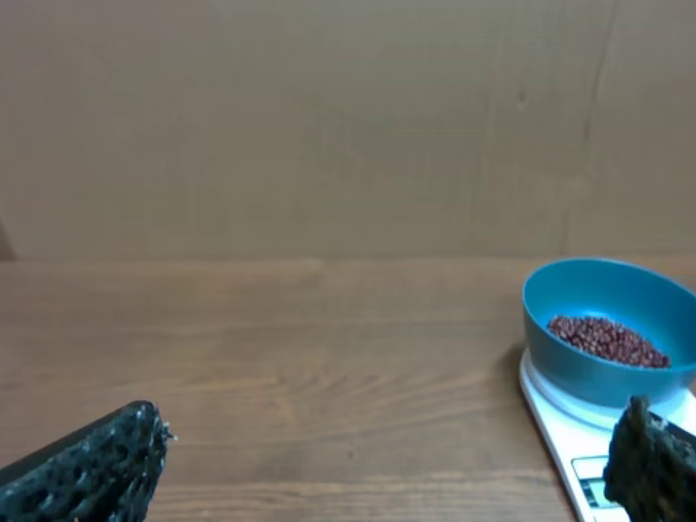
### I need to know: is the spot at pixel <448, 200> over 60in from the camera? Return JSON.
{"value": false}

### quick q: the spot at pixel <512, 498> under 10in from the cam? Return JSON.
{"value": false}

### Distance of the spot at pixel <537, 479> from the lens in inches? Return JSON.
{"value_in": 15}

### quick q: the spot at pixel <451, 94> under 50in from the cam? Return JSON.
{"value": true}

